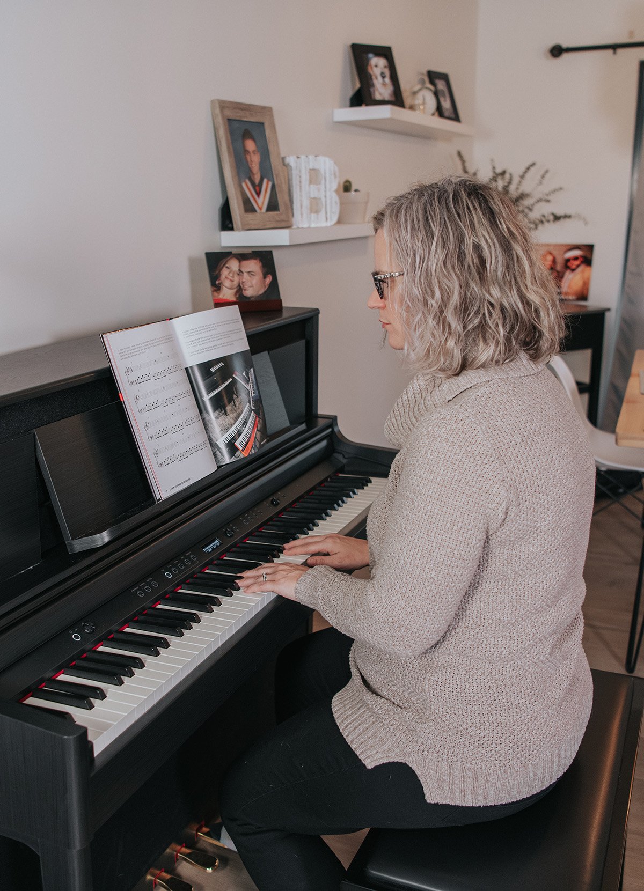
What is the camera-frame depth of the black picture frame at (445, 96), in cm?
357.6
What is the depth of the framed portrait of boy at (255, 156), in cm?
222.3
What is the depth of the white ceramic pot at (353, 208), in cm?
265.4
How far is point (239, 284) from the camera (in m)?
2.080
